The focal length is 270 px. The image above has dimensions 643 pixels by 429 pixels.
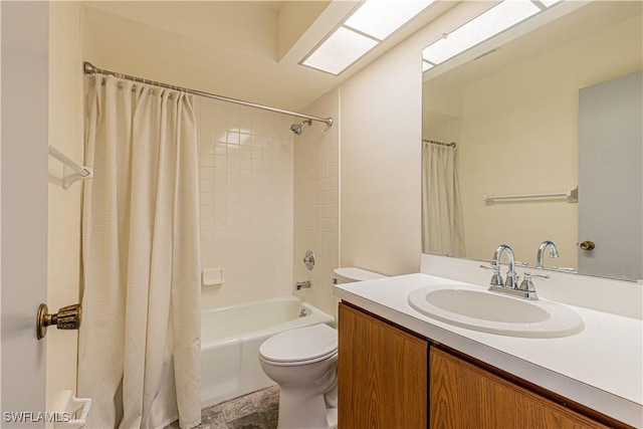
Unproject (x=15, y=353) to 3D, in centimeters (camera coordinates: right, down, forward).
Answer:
(-42, 19, 37)

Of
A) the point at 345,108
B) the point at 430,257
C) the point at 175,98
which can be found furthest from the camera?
the point at 345,108

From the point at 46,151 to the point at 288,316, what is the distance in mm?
2338

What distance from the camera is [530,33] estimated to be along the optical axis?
1051 millimetres

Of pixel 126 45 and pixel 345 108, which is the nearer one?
pixel 126 45

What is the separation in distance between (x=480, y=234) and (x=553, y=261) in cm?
28

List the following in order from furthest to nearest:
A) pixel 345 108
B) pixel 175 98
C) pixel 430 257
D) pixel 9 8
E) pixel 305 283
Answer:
1. pixel 305 283
2. pixel 345 108
3. pixel 175 98
4. pixel 430 257
5. pixel 9 8

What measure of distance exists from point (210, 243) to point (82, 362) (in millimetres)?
1118

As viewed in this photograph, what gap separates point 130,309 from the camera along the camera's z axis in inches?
57.2

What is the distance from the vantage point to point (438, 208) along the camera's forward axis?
4.56 ft

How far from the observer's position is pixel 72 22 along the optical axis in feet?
3.76

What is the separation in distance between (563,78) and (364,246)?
1251 millimetres

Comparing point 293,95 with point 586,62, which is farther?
point 293,95

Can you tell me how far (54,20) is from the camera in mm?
882

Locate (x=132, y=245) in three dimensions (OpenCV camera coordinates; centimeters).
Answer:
(-104, 17, 149)

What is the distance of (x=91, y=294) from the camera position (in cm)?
140

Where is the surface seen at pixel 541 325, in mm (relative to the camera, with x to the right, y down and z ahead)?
(573, 289, 709)

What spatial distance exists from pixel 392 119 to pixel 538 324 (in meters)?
1.24

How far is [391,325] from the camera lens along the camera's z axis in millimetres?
898

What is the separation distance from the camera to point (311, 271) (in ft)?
7.96

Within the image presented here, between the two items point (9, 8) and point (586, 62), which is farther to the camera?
point (586, 62)

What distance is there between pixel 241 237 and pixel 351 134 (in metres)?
1.34

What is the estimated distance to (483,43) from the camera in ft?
4.00
